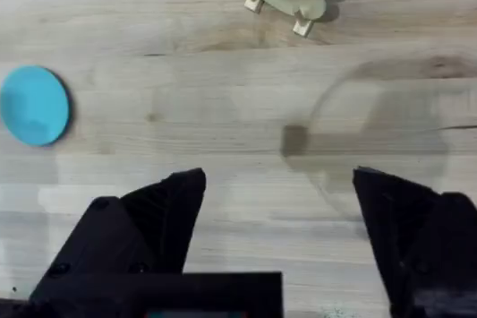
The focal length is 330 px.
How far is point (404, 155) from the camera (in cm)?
40.7
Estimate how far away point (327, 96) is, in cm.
41.3
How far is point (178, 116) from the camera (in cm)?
45.0
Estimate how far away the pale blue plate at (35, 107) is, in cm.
48.2
